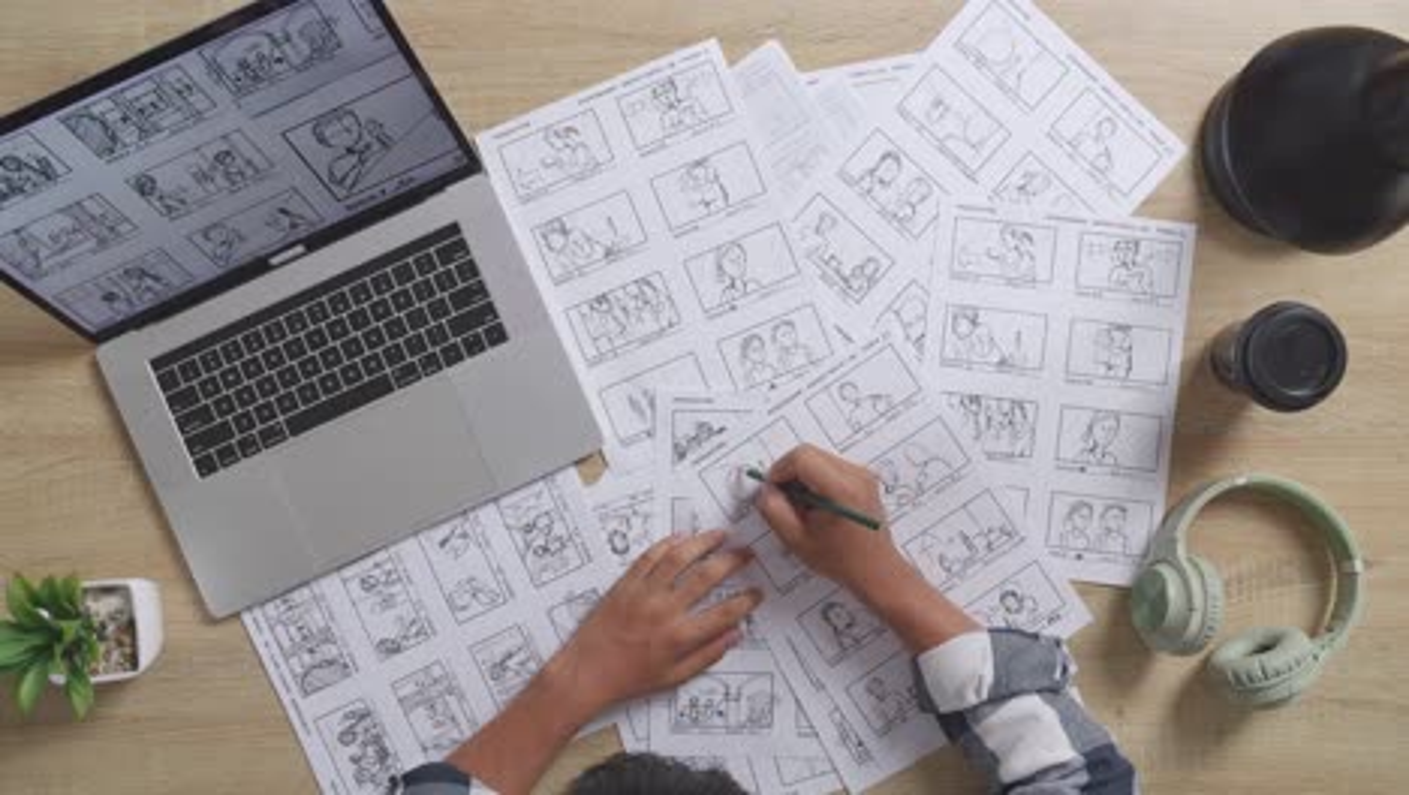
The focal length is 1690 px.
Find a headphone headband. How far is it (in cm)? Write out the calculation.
Pixel: (1308, 510)
Edge pixels: (1184, 498), (1359, 579)
Apparent size = √((1359 − 1184)² + (579 − 498)²) = 193 px
Actual size ≈ 15.2 cm
Depth = focal length × actual size / apparent size = 1690 × 15.2 / 193 = 133.1 cm
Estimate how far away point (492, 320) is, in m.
1.333
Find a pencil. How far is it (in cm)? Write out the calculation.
Pixel: (817, 501)
Edge pixels: (745, 471), (880, 525)
Apparent size = √((880 − 745)² + (525 − 471)²) = 145 px
Actual size ≈ 11.5 cm
Depth = focal length × actual size / apparent size = 1690 × 11.5 / 145 = 134.0 cm
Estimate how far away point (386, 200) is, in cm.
131.4
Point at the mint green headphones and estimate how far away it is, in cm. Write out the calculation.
Pixel: (1199, 600)
Edge pixels: (1145, 570), (1347, 633)
Apparent size = √((1347 − 1145)² + (633 − 570)²) = 212 px
Actual size ≈ 16.3 cm
Depth = focal length × actual size / apparent size = 1690 × 16.3 / 212 = 129.9 cm
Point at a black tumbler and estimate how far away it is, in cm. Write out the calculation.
Pixel: (1281, 356)
Edge pixels: (1208, 356), (1347, 356)
Apparent size = 1347 − 1208 = 139 px
Actual size ≈ 10.6 cm
Depth = focal length × actual size / apparent size = 1690 × 10.6 / 139 = 128.9 cm
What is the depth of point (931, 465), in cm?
136.1
